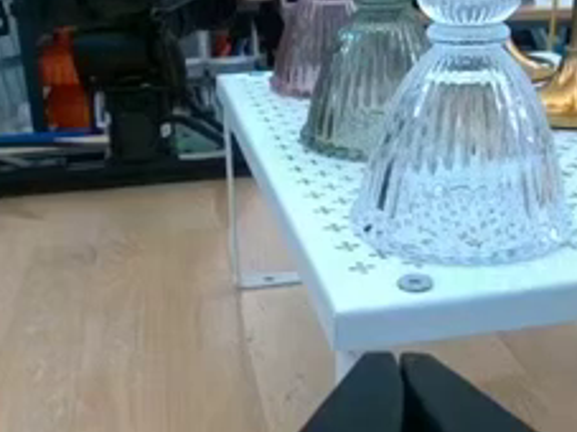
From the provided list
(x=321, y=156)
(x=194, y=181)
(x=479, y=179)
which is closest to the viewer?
(x=479, y=179)

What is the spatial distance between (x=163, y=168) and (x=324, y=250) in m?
0.52

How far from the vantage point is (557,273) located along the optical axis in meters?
0.22

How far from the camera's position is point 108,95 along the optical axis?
0.72 metres

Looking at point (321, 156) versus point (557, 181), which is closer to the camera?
point (557, 181)

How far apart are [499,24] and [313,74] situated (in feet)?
0.67

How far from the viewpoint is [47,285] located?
1.815ft

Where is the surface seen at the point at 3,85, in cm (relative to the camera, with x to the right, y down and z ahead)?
(-97.4, -44.7, 285.8)

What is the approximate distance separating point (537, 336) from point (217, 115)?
1.533ft

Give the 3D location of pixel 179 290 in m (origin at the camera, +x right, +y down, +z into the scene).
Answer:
(-0.071, 0.050, 0.540)

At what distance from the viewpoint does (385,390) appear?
90 millimetres

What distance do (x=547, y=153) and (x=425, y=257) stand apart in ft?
0.15

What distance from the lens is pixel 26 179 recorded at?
0.73 metres

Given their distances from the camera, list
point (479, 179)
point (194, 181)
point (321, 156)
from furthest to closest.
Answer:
point (194, 181)
point (321, 156)
point (479, 179)

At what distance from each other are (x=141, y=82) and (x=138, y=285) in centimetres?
24.0

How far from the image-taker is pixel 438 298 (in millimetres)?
212

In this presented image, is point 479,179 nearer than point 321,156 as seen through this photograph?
Yes

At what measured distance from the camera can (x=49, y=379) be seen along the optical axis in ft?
1.45

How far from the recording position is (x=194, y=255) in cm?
59.4

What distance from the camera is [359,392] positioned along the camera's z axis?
0.09 m

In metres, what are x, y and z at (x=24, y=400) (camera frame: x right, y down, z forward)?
(-0.136, 0.095, 0.424)
